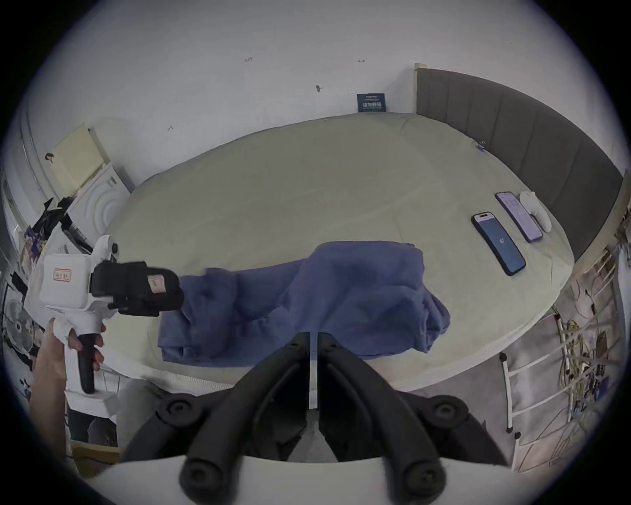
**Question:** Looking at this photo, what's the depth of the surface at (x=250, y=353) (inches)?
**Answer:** ~8.8 inches

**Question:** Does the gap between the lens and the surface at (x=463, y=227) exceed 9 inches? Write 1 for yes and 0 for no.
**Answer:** 1

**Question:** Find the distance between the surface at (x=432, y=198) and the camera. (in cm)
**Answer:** ~34.3 centimetres

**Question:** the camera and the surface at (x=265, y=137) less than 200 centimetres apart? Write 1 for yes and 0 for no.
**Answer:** 1

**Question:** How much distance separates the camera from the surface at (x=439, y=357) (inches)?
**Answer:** ~7.3 inches

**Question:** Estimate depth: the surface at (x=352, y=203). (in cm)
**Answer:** ~36.3 centimetres

